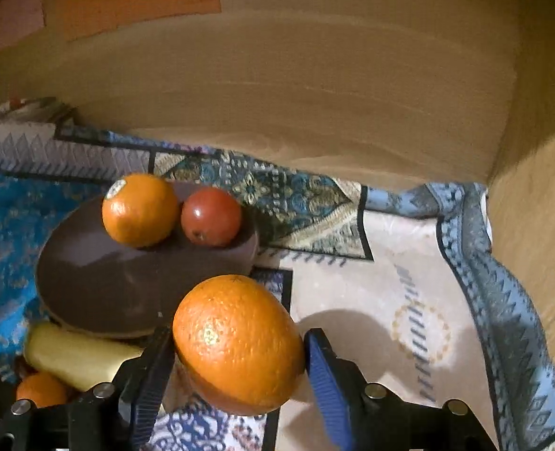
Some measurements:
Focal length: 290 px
1. Which is closer to the camera if you compare the point at x=372, y=421 and the point at x=11, y=397?
point at x=372, y=421
2. What is the depth value of the point at x=202, y=162? I need it in centimetres.
32.4
3. How much depth separates the point at x=413, y=381 from the point at x=113, y=156? I need it in centimetres.
13.7
4. The point at x=11, y=397 to the point at x=328, y=44, how far? I need it in centimetres.
39.3
5. I need to know which of the point at x=328, y=44 and the point at x=102, y=86 is farther from the camera.
point at x=102, y=86
